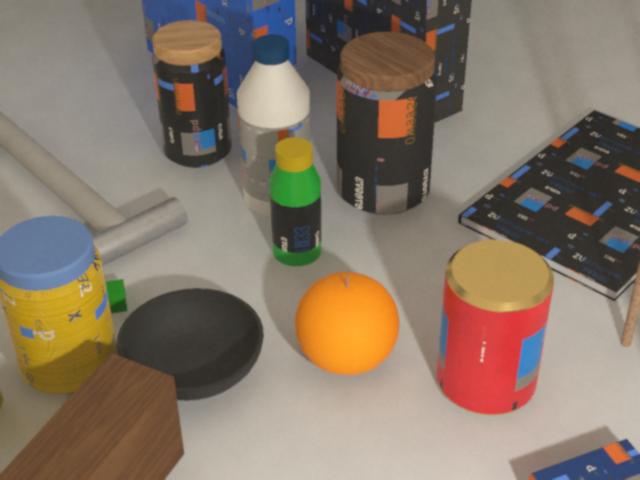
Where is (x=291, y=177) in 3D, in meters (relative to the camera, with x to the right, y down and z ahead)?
(-0.023, -0.050, 0.847)

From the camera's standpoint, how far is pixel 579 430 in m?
0.755

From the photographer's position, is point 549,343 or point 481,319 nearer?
point 481,319

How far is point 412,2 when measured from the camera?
0.991 metres

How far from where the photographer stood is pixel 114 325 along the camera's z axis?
844 millimetres

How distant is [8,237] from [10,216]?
0.729 feet

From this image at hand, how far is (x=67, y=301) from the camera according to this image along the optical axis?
0.729 m

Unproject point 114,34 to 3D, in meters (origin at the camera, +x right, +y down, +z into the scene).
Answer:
(-0.238, -0.238, 1.224)

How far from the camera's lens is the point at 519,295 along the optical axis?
703 mm

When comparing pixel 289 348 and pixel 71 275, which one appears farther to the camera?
pixel 289 348

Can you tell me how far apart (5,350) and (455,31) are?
0.510 metres

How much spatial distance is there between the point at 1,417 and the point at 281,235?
26.5 centimetres

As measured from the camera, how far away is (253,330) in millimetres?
805

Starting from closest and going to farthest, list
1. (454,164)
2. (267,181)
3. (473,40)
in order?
(267,181)
(454,164)
(473,40)

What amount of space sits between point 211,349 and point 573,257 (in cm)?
31.3

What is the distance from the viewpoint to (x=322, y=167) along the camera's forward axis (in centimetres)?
101.2

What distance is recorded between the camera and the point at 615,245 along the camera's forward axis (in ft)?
2.951

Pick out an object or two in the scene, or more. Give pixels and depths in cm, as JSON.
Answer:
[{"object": "hammer", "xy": [89, 202], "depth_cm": 93.1}, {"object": "bowl", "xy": [194, 340], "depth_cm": 82.4}]
